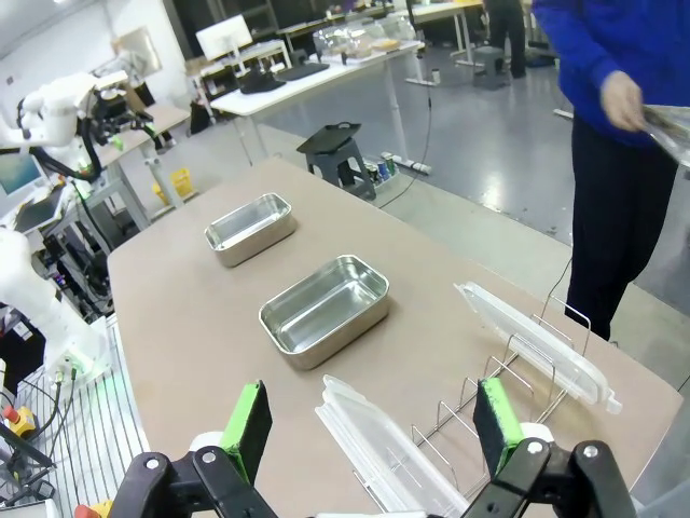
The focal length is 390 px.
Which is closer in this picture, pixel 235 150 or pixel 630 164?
pixel 630 164

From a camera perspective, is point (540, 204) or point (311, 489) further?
point (540, 204)

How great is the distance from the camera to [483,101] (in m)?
3.37

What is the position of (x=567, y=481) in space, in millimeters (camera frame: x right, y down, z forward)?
(64, 61, 88)

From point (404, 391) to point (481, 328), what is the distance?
0.14 meters

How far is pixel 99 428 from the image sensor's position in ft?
2.35

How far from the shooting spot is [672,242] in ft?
5.13

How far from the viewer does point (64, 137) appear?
72.4cm

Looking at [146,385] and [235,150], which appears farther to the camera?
[235,150]

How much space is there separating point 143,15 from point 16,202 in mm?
3095

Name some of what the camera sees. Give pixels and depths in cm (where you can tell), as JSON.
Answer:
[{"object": "rack", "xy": [440, 424], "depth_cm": 44.2}, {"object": "lid", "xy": [377, 447]}]

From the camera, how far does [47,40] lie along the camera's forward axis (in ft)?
10.78

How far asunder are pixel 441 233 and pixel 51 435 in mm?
2011

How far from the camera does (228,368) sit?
59.2 centimetres

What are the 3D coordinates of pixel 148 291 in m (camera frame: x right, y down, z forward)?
(-0.445, 0.053, 0.806)

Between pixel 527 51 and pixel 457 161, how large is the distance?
2.41m

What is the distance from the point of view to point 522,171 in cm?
238.7

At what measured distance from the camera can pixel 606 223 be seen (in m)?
0.76
